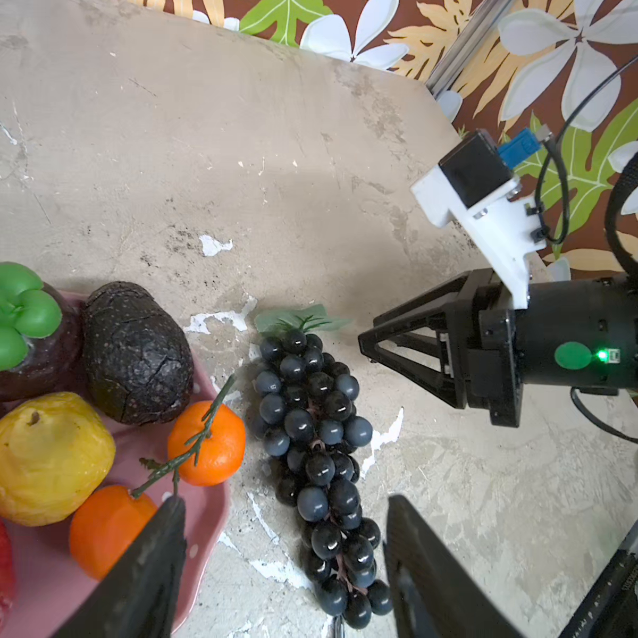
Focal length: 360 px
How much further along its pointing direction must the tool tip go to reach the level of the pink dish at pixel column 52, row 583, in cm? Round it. 4 cm.
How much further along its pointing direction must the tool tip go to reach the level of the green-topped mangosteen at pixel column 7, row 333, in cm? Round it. 8 cm.
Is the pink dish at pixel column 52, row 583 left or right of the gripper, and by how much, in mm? Left 113 mm.
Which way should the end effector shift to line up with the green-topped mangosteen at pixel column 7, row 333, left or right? Left.
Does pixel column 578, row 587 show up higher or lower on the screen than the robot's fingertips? Lower.
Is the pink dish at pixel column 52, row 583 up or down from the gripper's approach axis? Down.
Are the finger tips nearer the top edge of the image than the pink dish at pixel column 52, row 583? Yes.
